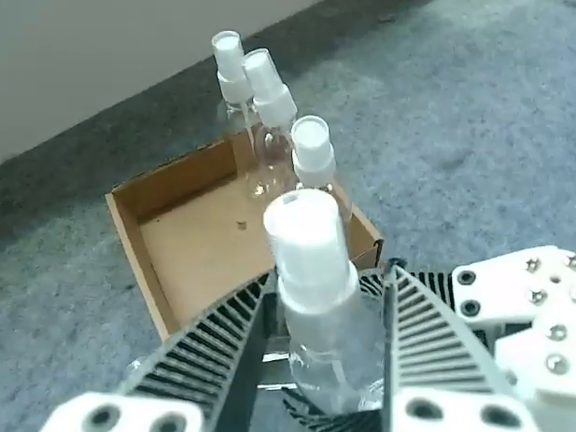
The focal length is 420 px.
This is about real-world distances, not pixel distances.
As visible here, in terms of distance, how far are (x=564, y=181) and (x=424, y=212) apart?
117mm

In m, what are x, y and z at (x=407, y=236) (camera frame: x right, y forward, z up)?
(0.093, 0.327, -0.016)

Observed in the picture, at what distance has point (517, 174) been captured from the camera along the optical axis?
35.1 centimetres

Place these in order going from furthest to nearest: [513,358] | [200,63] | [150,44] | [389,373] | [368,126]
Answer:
[200,63]
[150,44]
[368,126]
[513,358]
[389,373]

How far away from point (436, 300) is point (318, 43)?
0.457 metres

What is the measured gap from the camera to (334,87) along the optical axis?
450 millimetres

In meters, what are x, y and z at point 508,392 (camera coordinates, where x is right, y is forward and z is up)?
(0.040, 0.076, -0.032)

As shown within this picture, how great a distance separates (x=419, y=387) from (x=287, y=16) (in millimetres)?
533

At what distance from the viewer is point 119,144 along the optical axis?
43.3 centimetres

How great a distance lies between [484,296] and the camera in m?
0.135

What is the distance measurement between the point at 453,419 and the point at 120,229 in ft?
0.970

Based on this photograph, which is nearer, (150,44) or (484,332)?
(484,332)

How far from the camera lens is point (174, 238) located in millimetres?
350

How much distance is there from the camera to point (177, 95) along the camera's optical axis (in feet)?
1.549

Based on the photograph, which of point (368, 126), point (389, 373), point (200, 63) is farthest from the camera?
point (200, 63)

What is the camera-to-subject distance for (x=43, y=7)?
0.369m

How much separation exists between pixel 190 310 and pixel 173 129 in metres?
0.210

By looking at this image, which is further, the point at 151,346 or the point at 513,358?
the point at 151,346

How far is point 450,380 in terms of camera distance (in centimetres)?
8.0

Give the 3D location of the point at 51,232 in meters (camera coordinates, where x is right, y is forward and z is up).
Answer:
(-0.207, 0.372, -0.015)

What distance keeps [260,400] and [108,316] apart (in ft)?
0.435

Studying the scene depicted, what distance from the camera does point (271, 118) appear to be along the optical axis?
0.272 metres

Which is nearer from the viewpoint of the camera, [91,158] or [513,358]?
[513,358]
